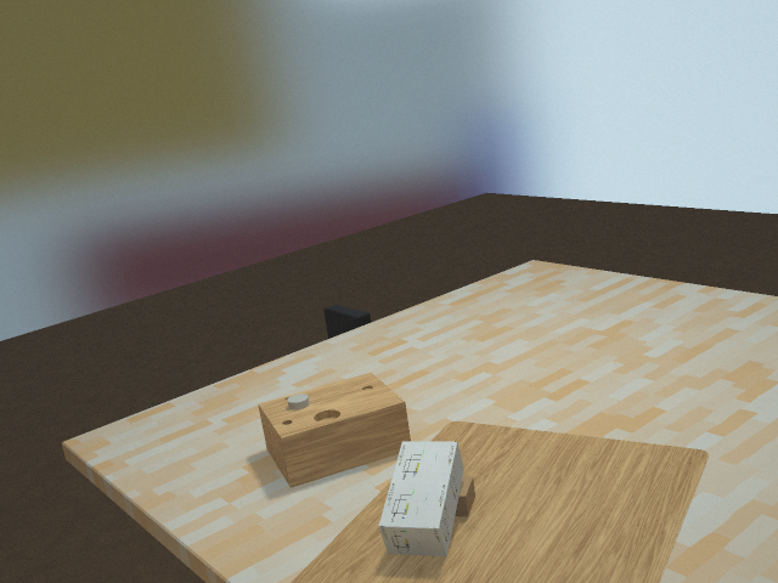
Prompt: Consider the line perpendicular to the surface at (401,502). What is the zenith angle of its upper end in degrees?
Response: around 19 degrees

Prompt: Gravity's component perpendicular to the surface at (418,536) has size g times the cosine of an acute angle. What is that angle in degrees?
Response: around 71 degrees

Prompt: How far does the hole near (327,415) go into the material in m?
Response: around 0.010 m

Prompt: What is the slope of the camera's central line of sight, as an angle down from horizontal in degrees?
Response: around 17 degrees

